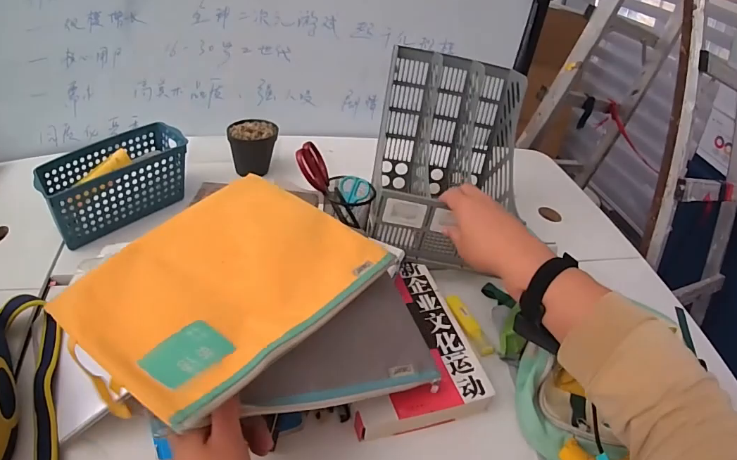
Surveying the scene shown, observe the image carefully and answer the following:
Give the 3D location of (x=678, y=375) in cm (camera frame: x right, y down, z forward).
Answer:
(26.5, 11.9, 28.3)

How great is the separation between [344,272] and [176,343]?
194 millimetres

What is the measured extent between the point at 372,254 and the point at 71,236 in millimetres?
548

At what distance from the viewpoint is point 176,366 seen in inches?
12.13

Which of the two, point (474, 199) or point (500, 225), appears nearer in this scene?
point (500, 225)

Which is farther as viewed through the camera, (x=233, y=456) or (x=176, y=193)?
(x=176, y=193)

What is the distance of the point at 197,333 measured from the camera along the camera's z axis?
0.34 m

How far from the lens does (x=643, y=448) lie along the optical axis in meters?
0.30

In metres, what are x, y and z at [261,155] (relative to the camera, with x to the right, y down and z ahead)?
(-0.228, -0.160, 0.891)

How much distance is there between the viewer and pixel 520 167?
3.547 ft

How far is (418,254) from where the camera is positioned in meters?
0.68

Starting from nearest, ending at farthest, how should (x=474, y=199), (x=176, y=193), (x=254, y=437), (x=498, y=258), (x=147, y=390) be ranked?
(x=147, y=390), (x=254, y=437), (x=498, y=258), (x=474, y=199), (x=176, y=193)

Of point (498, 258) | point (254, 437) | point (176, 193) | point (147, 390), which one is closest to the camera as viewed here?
point (147, 390)

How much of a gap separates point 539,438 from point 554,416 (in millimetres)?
34

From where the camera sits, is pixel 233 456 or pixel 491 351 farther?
pixel 491 351

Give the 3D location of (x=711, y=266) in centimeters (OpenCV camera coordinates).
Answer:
(115.1, 9.6, 111.0)

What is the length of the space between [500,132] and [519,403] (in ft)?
1.74

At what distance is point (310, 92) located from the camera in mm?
1054

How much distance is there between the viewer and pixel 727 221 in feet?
3.33

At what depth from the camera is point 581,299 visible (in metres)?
0.37

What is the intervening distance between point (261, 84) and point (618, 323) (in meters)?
0.94

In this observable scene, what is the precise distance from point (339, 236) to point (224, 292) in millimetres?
165

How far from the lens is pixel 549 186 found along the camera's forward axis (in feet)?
3.38
